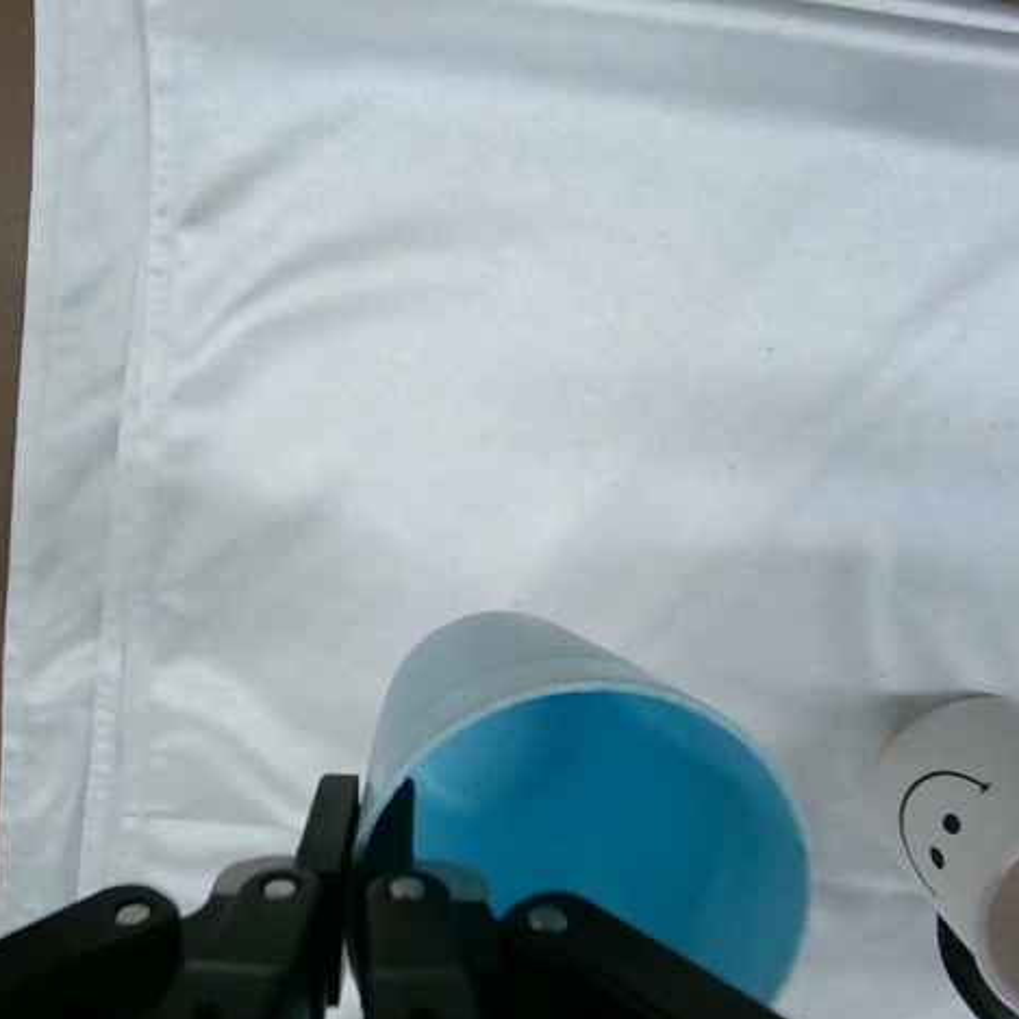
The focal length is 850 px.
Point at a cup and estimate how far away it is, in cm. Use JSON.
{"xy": [987, 791], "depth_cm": 30.0}
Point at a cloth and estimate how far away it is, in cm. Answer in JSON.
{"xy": [659, 326], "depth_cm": 32.0}
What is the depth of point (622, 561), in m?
0.343
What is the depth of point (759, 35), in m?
0.294
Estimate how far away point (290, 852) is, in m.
0.379
